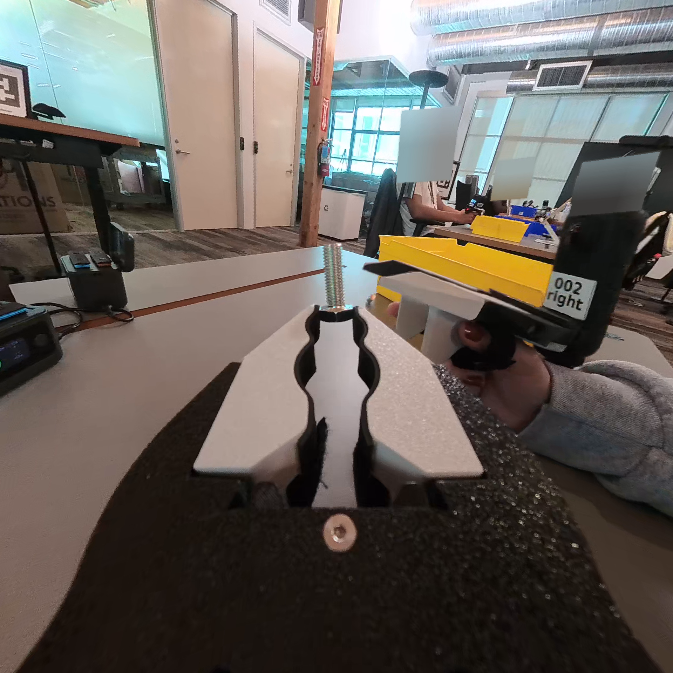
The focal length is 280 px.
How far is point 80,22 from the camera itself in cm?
245.1

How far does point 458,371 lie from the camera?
0.724 feet

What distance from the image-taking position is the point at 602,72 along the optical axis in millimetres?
4264

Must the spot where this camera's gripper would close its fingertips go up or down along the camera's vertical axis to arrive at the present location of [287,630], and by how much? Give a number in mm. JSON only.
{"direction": "down", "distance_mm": 56}

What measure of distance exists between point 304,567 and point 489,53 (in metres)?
6.089

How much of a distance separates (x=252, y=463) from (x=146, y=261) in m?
3.021

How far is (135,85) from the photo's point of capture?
2.890 meters

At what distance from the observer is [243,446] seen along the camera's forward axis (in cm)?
6.8

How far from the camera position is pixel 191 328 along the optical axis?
33.2cm

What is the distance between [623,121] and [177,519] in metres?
7.700

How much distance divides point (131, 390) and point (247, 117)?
481.4 centimetres

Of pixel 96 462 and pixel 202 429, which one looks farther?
pixel 96 462

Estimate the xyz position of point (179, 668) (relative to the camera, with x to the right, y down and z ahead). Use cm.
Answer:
(-2.0, 4.3, 3.7)

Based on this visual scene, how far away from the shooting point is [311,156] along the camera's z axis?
3.375 metres

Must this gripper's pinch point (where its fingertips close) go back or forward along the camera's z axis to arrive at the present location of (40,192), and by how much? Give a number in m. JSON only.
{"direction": "forward", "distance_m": 2.541}

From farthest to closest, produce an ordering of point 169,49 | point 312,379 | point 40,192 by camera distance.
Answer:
point 169,49 → point 40,192 → point 312,379

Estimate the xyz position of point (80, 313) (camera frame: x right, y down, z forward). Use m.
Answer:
(-0.290, -0.026, 0.319)

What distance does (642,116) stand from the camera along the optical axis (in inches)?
182.07

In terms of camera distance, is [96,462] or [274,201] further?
[274,201]

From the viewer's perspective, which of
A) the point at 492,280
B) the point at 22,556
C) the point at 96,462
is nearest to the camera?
the point at 22,556

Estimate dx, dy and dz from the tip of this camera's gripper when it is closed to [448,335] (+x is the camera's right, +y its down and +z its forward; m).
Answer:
(0.077, 0.014, 0.042)

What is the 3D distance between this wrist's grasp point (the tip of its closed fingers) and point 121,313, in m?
0.311

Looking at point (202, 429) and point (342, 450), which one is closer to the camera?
point (202, 429)

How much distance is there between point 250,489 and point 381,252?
48.6cm

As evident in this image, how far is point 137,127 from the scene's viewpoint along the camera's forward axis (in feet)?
9.948

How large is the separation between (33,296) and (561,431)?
1.856 feet

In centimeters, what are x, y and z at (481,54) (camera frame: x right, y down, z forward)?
(210.0, -407.6, 408.1)
